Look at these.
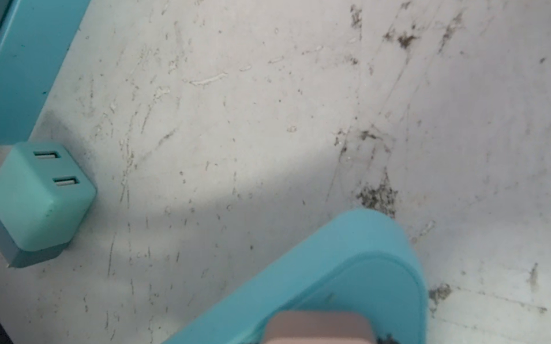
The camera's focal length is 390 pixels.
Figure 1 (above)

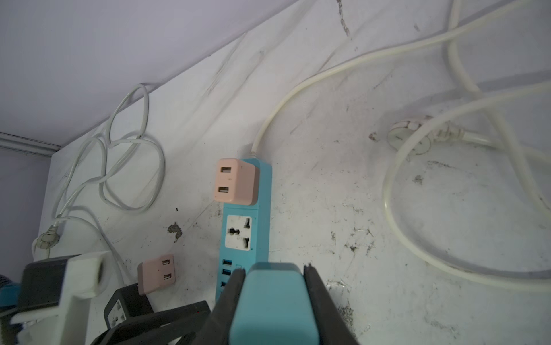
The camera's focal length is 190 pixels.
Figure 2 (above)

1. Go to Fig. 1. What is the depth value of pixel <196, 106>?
18.2 cm
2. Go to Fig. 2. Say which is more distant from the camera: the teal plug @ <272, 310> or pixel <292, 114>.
pixel <292, 114>
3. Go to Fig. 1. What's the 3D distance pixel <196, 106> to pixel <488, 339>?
14.6 cm
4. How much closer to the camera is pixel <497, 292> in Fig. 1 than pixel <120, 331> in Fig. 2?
4.7 cm
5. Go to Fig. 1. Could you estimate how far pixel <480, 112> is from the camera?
12.8 cm
